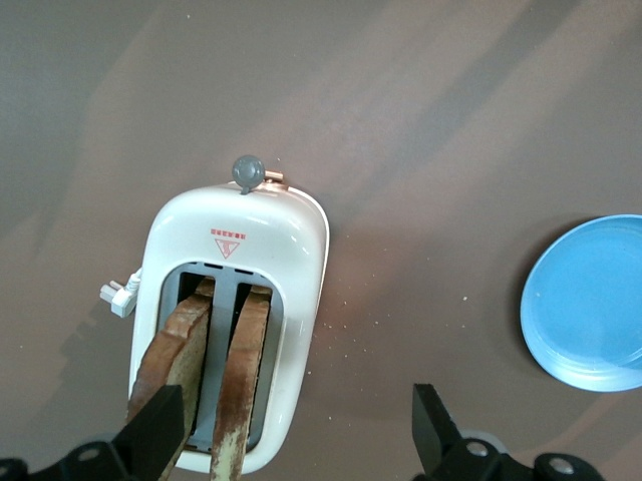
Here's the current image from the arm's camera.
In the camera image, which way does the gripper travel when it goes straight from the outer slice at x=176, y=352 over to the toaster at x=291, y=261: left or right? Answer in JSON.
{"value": "right"}
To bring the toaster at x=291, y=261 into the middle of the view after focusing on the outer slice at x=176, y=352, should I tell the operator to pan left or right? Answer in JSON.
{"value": "right"}
